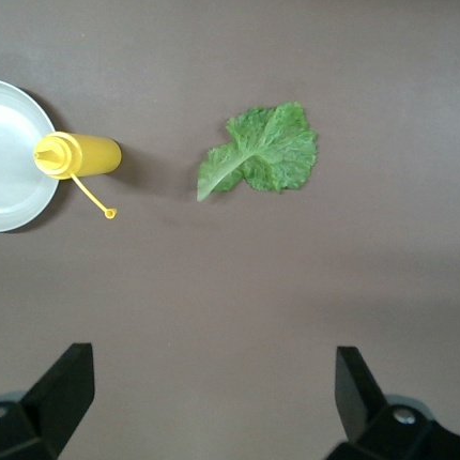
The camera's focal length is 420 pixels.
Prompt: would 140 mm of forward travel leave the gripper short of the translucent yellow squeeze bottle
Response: yep

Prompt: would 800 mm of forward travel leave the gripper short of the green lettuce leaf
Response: nope

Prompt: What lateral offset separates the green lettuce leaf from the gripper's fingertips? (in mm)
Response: 46 to the right

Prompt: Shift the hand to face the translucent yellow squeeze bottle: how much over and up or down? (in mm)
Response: 161 to the left, 80 up

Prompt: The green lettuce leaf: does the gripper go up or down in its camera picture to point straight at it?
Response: up

